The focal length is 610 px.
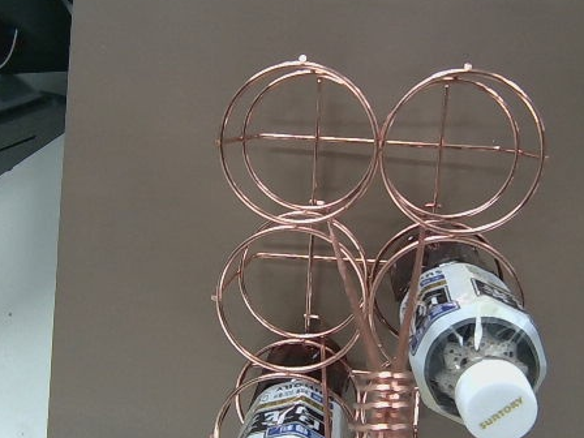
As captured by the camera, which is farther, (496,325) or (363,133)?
(363,133)

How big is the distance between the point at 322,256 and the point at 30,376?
32.3cm

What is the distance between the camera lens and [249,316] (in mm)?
474

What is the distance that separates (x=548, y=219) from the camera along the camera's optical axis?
0.45 meters

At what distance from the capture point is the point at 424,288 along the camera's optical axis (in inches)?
12.94

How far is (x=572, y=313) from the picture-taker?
0.45m

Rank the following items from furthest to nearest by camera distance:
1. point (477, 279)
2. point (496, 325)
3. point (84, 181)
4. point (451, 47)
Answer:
1. point (84, 181)
2. point (451, 47)
3. point (477, 279)
4. point (496, 325)

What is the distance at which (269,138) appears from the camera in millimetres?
461

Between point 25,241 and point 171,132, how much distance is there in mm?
213

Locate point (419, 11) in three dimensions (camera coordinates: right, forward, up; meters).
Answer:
(0.093, 0.443, 0.151)

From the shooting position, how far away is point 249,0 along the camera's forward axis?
452mm

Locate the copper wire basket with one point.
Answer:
(320, 138)

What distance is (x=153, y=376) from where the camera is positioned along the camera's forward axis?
1.589 feet

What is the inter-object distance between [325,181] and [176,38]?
15.2cm

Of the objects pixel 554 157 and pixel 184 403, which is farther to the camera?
pixel 184 403

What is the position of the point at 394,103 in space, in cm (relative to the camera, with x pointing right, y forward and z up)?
(7.6, 45.1, 8.6)

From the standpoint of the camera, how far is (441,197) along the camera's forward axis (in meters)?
0.45

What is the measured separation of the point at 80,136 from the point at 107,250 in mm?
89
